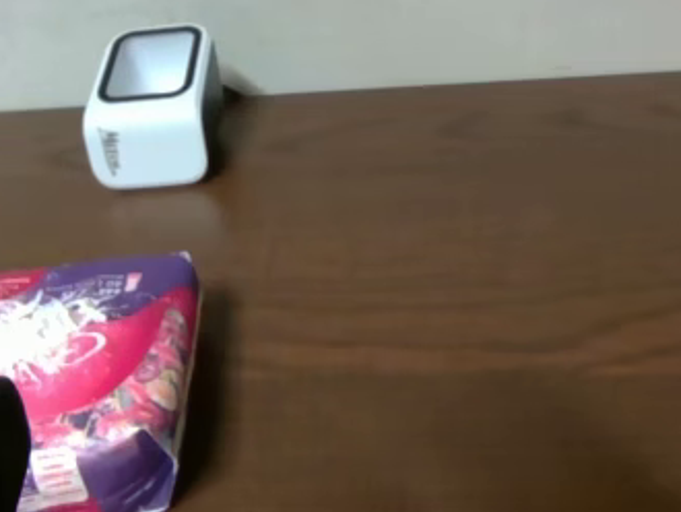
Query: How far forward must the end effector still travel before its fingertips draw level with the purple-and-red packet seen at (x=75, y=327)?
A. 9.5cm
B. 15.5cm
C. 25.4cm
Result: B
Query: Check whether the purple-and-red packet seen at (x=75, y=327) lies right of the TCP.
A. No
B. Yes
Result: A
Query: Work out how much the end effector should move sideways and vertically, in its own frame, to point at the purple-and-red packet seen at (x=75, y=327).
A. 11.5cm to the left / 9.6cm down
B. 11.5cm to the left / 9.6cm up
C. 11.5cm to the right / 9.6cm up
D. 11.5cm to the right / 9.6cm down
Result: A
